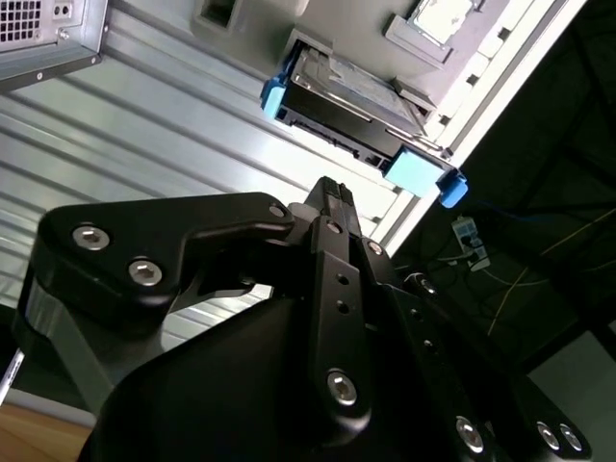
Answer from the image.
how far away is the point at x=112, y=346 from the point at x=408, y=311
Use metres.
0.066 metres
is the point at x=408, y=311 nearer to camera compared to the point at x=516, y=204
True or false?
true
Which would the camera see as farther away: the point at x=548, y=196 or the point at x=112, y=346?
the point at x=548, y=196
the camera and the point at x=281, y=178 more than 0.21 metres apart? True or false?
true
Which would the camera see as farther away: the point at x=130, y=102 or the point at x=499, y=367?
the point at x=130, y=102
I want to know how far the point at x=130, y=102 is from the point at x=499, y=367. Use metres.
0.363 metres
